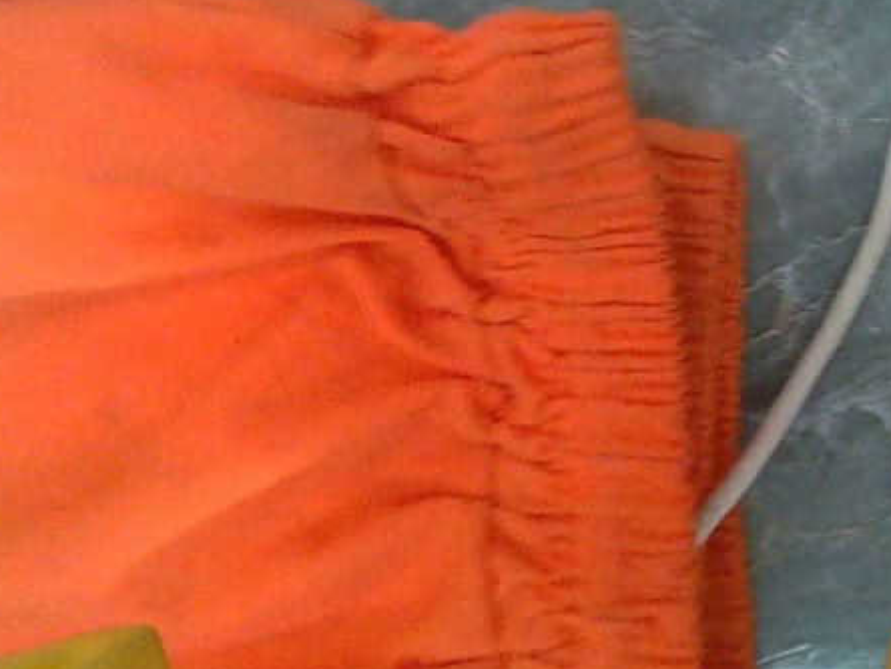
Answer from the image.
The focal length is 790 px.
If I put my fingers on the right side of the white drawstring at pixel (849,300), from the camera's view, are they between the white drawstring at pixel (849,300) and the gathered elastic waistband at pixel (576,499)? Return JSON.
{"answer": "no"}
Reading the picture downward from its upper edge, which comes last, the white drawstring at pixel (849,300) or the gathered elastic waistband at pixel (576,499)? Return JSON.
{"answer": "the gathered elastic waistband"}
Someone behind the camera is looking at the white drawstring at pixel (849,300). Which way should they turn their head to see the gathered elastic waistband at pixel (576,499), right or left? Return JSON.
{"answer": "left"}
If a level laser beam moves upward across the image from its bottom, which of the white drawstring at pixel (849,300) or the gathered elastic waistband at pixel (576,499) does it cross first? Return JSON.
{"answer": "the gathered elastic waistband"}
